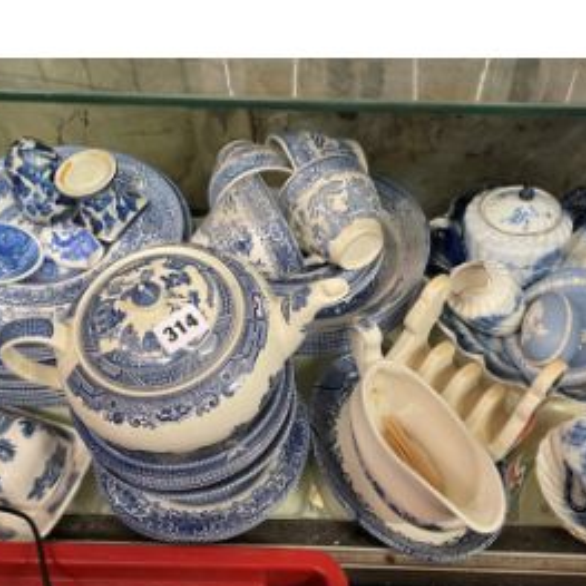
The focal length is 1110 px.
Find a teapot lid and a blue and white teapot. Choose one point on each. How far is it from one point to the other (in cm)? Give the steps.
Teapot lid: pixel (170, 319), depth ~ 75.6 cm
Blue and white teapot: pixel (170, 348), depth ~ 75.1 cm
Gap in the image plane ~ 2.0 cm
Depth gap = 75.6 - 75.1 = 0.5 cm
Straight-line distance = sqrt(gap in the image plane**2 + depth gap**2) = sqrt(2.0**2 + 0.5**2) = 2.1 cm
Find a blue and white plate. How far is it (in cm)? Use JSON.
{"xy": [34, 288], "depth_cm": 87.7}
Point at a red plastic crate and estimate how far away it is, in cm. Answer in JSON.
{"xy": [90, 573], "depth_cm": 91.2}
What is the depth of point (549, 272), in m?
0.952
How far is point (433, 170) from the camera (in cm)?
106.0
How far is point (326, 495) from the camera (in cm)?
93.8
